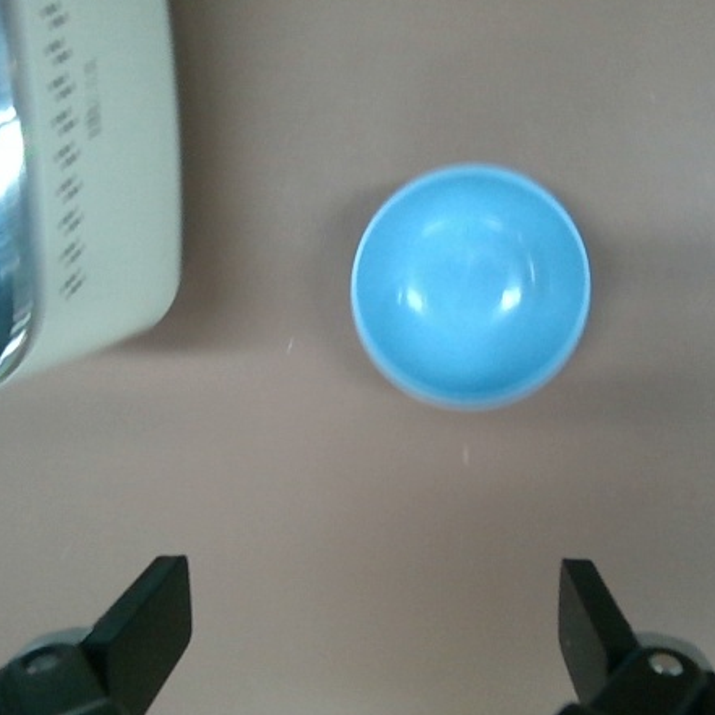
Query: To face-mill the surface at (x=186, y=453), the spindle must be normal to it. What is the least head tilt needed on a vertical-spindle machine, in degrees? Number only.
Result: 0
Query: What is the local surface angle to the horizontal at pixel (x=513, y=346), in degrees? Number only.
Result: 32
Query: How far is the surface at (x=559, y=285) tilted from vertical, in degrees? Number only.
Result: 48
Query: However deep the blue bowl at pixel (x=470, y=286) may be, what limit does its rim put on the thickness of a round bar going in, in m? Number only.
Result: 0.131
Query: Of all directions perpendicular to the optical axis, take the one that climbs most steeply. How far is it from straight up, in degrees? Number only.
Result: 77
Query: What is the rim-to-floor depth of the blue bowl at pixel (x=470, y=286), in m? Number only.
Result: 0.031
